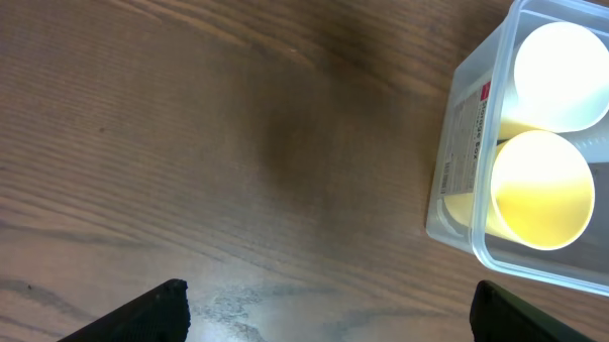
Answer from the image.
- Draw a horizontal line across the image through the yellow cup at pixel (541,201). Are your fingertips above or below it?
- The fingertips appear below the yellow cup at pixel (541,201) in the image.
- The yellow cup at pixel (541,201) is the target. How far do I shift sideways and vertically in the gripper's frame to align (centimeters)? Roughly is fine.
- The in-plane displacement from the gripper axis to the yellow cup at pixel (541,201) amounts to 16 centimeters to the right and 5 centimeters down.
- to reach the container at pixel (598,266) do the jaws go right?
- yes
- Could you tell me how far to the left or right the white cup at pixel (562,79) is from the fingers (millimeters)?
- 162 millimeters to the right to line up with the white cup at pixel (562,79).
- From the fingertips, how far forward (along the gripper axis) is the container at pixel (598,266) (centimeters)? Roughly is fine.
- 17 centimeters from the fingertips.
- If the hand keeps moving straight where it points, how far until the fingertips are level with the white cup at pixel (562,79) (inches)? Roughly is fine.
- Roughly 6 inches.
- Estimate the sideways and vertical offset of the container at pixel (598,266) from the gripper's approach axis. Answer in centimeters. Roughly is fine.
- Aligning the claw with the container at pixel (598,266) in the tool frame takes 26 centimeters to the right and 14 centimeters down.
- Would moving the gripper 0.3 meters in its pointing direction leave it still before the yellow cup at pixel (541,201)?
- no
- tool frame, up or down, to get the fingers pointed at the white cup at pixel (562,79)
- To aim directly at the white cup at pixel (562,79), the end effector must shift, in its own frame, up.
